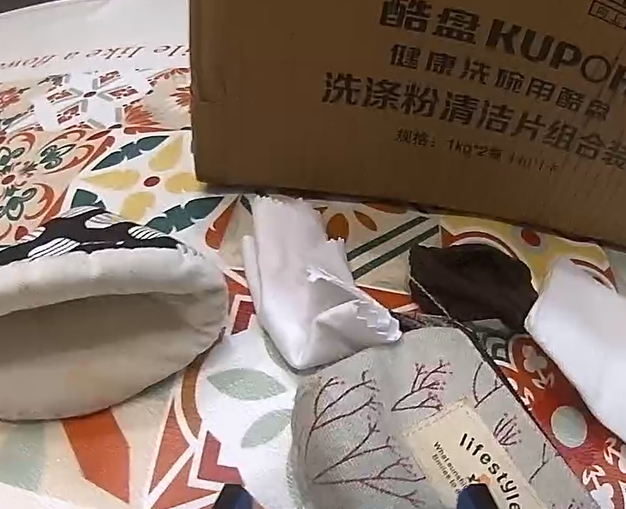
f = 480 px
Range to pixel [144, 206] in mm?
Answer: Pixel [144, 206] sits 207 mm from the camera.
Range to pixel [14, 148] in mm?
Answer: Pixel [14, 148] sits 248 mm from the camera.
Range to pixel [222, 176] in mm?
Answer: Pixel [222, 176] sits 207 mm from the camera.
Range to pixel [420, 41] in mm?
Answer: Pixel [420, 41] sits 157 mm from the camera.
